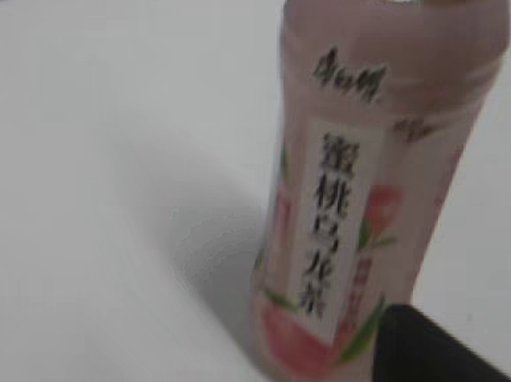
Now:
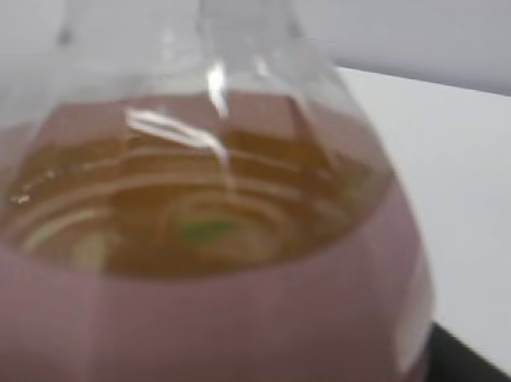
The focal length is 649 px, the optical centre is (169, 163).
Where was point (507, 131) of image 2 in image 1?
out of view
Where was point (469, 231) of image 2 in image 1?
out of view
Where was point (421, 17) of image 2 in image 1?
out of view
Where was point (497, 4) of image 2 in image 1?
out of view
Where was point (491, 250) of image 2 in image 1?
out of view
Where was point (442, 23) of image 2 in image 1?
out of view
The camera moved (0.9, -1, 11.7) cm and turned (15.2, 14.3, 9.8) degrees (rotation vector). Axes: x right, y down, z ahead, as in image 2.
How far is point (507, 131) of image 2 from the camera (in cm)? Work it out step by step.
Match in image 1: out of view, so can't triangulate
Estimated depth: about 50.3 cm
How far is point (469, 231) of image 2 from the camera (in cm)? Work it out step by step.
Match in image 1: out of view, so can't triangulate
Estimated depth: about 37.4 cm
